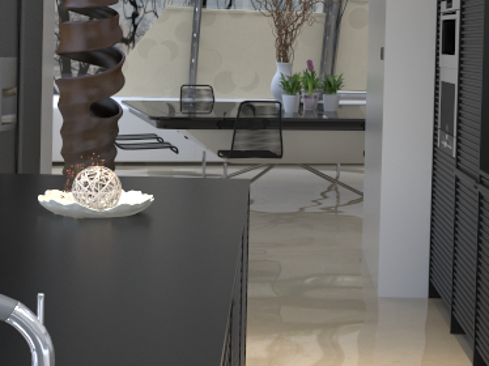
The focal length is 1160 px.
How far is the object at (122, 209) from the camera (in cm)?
338.9
